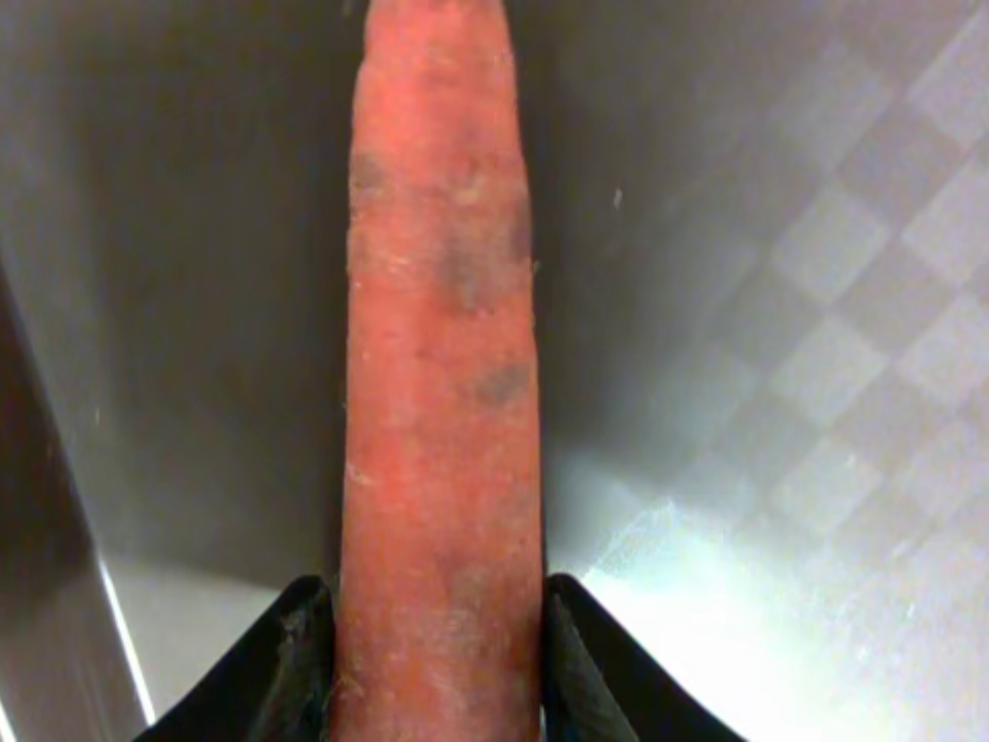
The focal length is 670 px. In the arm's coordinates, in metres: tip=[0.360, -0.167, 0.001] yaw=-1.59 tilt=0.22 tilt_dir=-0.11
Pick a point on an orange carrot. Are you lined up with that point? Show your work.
Orange carrot: pixel (439, 598)
Where the gripper would land: (427, 608)
Offset right in the image ≈ 0.001 m
Offset up in the image ≈ 0.011 m
Image right, in the arm's axes = (cos(yaw), sin(yaw)) = (cos(-1.59), sin(-1.59)) = (-0.019, -1.000)
Image up, in the arm's axes = (-sin(yaw), cos(yaw)) = (1.000, -0.019)
Move = offset right × image right + offset up × image up = 0.001 × (-0.019, -1.000) + 0.011 × (1.000, -0.019) = (0.011, -0.001) m
New position = tip + move = (0.360, -0.167) + (0.011, -0.001) = (0.371, -0.168) m
Length of the move = √(0.011² + (-0.001)²) = 0.011 m
Lined up (within 0.02 m)? 0.011 < 0.02, so yes
